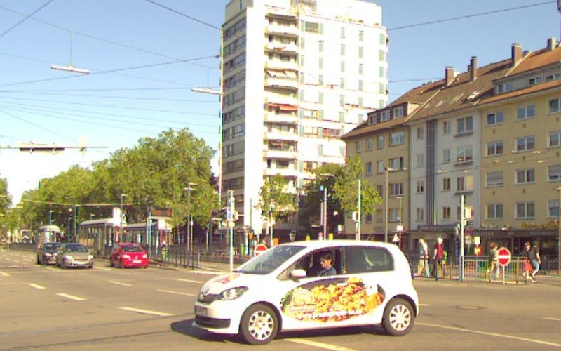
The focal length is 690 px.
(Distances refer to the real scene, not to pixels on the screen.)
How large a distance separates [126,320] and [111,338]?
212cm

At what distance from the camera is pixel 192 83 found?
33.2 metres

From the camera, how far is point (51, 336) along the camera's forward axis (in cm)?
991

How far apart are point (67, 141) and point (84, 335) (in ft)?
76.4

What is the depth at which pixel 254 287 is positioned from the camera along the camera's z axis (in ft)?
33.6

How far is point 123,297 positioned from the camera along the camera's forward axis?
17.1 m

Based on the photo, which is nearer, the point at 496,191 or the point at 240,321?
the point at 240,321

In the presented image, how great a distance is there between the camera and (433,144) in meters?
71.8

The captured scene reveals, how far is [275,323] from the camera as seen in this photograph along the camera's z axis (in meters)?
9.92

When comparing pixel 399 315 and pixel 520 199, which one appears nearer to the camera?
pixel 399 315

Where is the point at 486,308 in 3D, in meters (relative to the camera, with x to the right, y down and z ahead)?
(4.27, 2.67, 14.44)

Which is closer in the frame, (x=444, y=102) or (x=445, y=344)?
(x=445, y=344)

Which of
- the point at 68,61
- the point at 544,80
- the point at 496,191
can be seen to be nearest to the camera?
the point at 68,61

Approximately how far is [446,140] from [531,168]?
11.1 meters

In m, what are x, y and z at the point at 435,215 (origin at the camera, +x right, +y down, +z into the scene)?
(15.66, 4.01, 70.95)

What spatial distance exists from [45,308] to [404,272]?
24.3 feet

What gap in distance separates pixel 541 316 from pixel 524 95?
171 feet

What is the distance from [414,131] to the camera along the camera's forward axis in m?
74.7

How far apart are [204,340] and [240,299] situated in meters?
0.82

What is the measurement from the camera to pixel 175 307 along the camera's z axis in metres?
14.0

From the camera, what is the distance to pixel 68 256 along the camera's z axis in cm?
3950

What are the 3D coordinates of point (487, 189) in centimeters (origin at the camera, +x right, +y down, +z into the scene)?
(1903, 131, 6484)

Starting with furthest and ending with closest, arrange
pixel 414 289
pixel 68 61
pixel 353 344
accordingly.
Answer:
pixel 68 61 > pixel 414 289 > pixel 353 344
